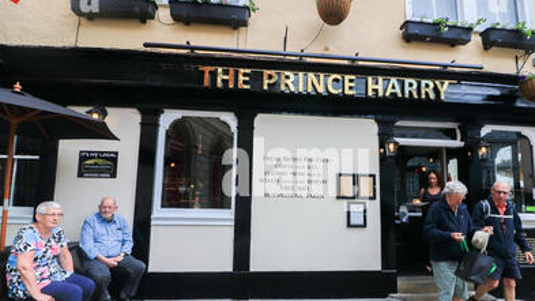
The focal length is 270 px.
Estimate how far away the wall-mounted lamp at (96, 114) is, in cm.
471.5
